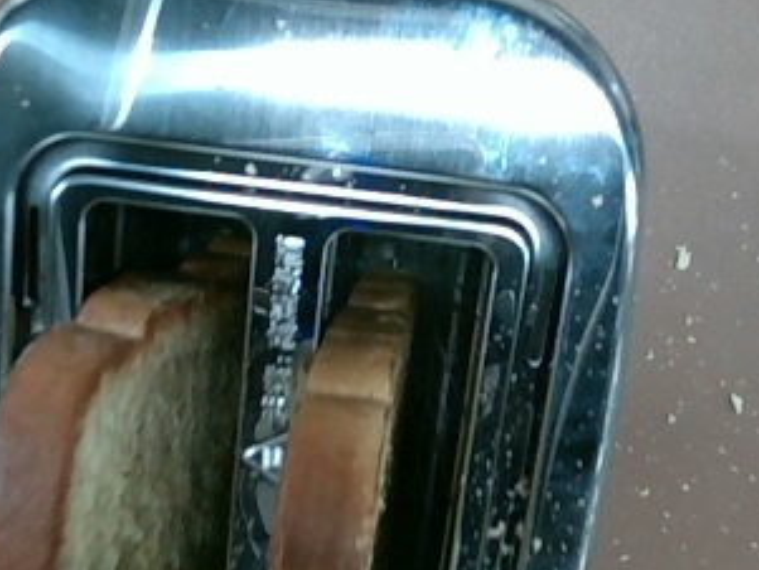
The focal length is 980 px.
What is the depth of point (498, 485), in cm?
22.1
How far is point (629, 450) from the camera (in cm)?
41.1
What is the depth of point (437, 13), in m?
0.195
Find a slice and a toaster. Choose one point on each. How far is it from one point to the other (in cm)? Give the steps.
Slice: at (341, 430), depth ≈ 18.5 cm
Toaster: at (349, 109), depth ≈ 19.8 cm
Gap in the image plane ≈ 6.4 cm
Depth gap = 19.8 - 18.5 = 1.3 cm
Straight-line distance = sqrt(gap in the image plane^2 + depth gap^2) = sqrt(6.4^2 + 1.3^2) = 6.5 cm
